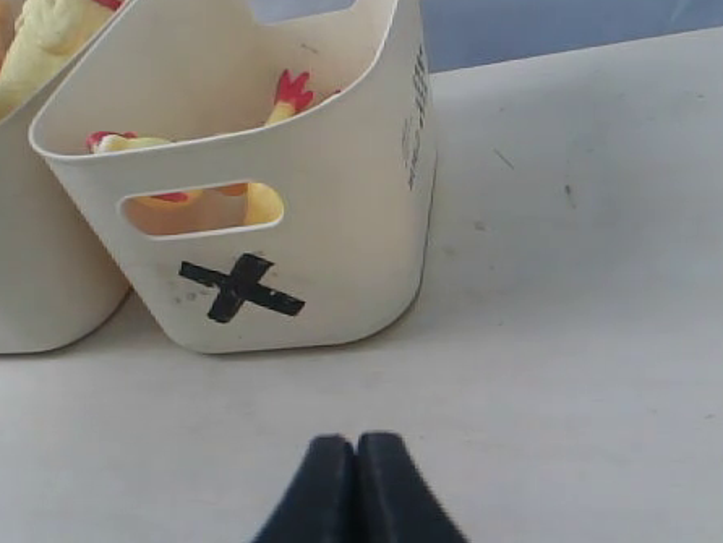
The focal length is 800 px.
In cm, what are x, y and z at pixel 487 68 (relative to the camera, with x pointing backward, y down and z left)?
(-62.8, -15.8, -9.8)

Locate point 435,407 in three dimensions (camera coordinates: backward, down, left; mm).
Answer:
(-379, 65, -35)

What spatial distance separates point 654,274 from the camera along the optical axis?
16.13 inches

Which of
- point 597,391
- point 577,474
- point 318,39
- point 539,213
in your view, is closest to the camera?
point 577,474

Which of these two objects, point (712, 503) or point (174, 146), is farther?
point (174, 146)

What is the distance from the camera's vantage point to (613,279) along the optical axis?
0.414 m

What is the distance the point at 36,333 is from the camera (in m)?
0.467

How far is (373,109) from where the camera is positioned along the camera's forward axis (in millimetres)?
358

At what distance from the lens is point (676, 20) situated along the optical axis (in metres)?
0.698

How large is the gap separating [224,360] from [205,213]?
8.4 cm

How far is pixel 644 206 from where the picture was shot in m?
0.453

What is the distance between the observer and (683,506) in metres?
0.311

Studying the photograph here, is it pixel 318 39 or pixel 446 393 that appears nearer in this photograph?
pixel 446 393

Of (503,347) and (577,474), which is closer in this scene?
(577,474)

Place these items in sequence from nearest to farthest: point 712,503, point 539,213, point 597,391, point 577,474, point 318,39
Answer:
point 712,503
point 577,474
point 597,391
point 539,213
point 318,39

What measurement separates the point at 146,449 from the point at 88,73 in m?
0.207

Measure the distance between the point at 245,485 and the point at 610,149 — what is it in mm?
302

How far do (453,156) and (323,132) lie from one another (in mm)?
224

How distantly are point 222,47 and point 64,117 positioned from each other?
0.172 metres

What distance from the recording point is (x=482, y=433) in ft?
1.183

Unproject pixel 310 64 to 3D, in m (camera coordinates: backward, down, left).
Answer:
(-0.567, -0.147, 0.036)

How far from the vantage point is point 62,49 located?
1.615 ft

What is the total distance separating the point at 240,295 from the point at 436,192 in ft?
0.561
